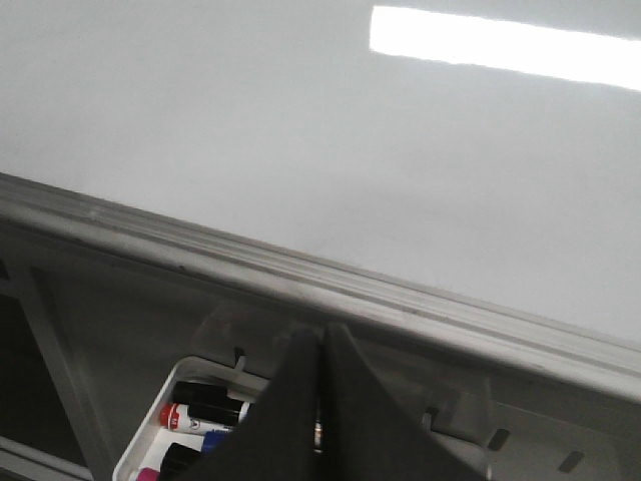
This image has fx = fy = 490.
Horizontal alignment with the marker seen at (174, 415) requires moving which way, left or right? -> Left.
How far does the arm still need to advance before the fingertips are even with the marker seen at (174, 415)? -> 14 cm.
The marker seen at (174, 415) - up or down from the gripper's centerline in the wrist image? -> Down.
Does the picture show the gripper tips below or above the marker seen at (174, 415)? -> Above.
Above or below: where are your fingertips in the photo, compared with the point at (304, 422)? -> Above.
